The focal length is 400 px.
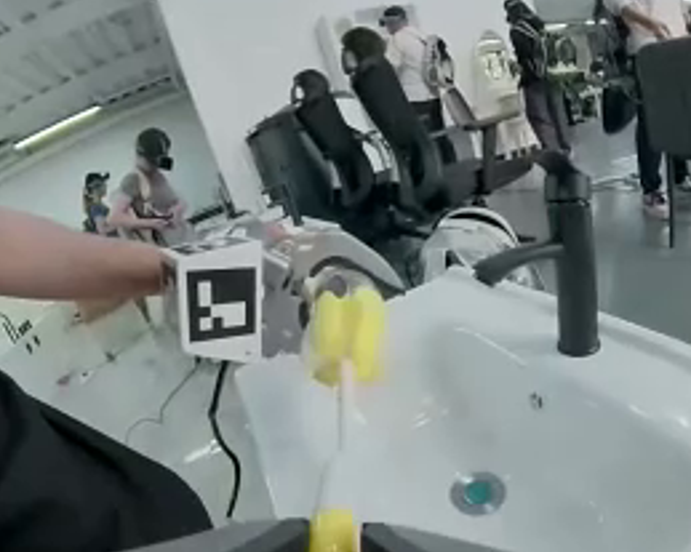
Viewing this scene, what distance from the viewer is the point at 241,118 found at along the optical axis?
308.4 centimetres

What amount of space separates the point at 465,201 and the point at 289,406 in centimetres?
143.6

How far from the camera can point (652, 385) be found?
29.8cm

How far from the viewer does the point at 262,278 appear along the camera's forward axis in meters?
0.28

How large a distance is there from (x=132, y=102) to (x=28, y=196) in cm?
154.1

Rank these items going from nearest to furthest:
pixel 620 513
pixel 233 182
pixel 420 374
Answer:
pixel 620 513
pixel 420 374
pixel 233 182

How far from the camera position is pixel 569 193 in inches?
12.84

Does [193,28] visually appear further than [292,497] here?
Yes

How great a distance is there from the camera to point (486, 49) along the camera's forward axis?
420.7 centimetres

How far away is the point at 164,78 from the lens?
4.14 metres

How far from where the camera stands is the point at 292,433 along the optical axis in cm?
39.5

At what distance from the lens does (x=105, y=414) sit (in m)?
2.16

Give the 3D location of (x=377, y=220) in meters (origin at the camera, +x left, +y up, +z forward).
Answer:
(-0.190, 0.335, 2.391)

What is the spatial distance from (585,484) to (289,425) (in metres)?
0.30

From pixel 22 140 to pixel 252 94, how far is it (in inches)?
110.54

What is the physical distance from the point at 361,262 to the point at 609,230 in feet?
6.47

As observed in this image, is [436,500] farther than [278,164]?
No

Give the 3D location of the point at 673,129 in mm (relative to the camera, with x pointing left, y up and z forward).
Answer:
(-1153, 550, 1180)

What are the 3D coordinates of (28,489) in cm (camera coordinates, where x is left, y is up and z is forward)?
(16.3, -10.4, 15.4)

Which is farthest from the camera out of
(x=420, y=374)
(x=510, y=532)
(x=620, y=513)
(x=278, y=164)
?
(x=278, y=164)

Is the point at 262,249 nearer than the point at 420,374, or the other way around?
the point at 262,249

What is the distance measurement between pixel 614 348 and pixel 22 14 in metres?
4.09

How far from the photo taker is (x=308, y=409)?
430 millimetres
